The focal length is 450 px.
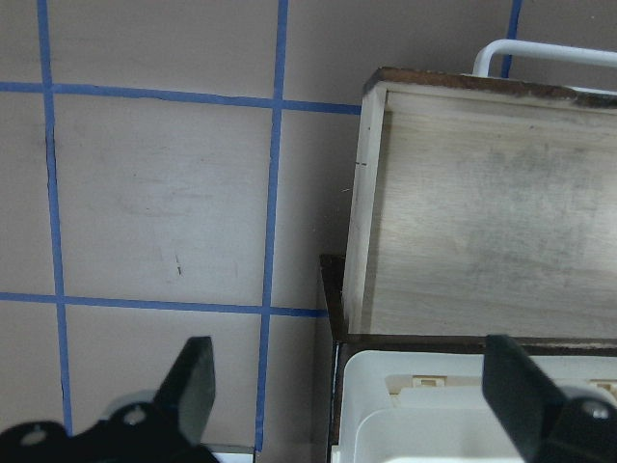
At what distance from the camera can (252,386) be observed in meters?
0.56

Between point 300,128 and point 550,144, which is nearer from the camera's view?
point 550,144

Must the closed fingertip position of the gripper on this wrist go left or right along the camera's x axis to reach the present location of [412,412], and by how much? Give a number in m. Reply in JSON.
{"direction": "right", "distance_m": 0.042}

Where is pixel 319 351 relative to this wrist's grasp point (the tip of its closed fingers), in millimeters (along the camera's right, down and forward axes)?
(-8, 89, 316)

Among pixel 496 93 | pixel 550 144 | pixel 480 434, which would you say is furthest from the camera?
pixel 550 144

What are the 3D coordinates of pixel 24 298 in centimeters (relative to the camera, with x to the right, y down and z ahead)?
(-34.0, 8.0, 52.4)

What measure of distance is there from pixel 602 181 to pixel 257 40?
35.3 cm

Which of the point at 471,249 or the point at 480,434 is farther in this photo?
the point at 471,249

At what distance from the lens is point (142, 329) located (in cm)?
53.8

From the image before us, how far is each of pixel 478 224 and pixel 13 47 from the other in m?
0.49

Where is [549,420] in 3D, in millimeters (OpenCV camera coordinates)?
(54, 44, 104)

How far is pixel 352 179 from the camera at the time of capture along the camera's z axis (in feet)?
1.65

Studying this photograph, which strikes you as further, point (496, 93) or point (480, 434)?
point (496, 93)

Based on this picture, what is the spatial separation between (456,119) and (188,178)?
0.942 feet

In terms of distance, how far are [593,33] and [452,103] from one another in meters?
0.25

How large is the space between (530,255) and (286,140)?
0.27m

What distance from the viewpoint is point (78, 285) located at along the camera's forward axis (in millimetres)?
523

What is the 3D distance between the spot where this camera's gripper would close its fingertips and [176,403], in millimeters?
67

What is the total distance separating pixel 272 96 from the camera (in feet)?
1.57

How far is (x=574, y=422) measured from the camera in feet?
0.31

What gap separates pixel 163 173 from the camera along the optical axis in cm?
49.5

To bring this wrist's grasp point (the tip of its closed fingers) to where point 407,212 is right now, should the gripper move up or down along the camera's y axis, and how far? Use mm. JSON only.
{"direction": "up", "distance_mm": 53}

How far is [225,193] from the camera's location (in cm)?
50.2

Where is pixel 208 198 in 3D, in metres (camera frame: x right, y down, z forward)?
(-0.120, -0.035, 0.503)

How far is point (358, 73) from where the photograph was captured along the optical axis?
47.6cm

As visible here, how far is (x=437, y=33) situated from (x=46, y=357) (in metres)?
0.58

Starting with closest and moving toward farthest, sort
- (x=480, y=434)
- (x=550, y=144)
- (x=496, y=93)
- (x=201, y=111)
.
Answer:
1. (x=480, y=434)
2. (x=496, y=93)
3. (x=550, y=144)
4. (x=201, y=111)
